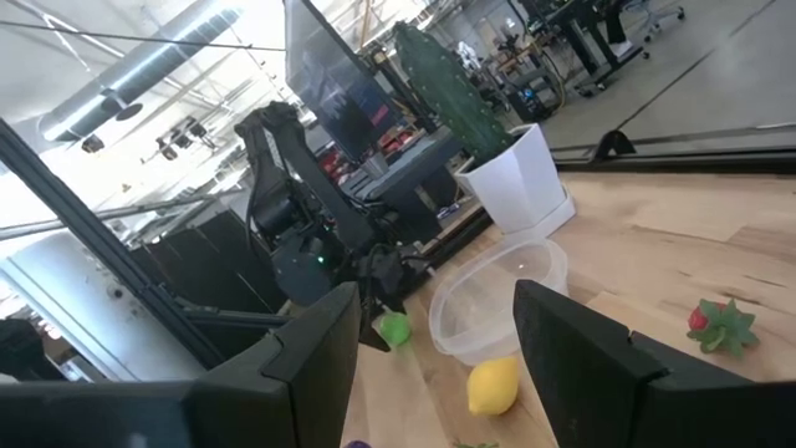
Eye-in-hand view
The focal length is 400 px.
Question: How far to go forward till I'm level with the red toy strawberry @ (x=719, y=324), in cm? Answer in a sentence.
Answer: The fingertips would draw level with the red toy strawberry @ (x=719, y=324) after a forward move of 12.8 cm.

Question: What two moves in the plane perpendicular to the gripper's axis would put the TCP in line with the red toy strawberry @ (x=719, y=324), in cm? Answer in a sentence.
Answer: The sideways and vertical offset from the gripper's axis to the red toy strawberry @ (x=719, y=324) is 20.0 cm right and 9.7 cm down.

